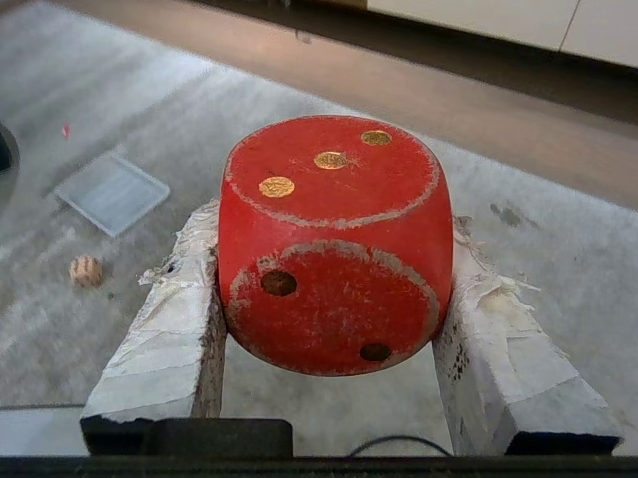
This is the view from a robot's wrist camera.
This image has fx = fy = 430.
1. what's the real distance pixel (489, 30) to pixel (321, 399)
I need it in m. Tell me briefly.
Taking depth into account, pixel (489, 30) and pixel (321, 399) are 1.134 meters apart.
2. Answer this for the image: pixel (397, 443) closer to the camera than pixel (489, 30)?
yes
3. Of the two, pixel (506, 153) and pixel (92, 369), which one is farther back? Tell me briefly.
Out of pixel (506, 153) and pixel (92, 369), the one further from the camera is pixel (506, 153).
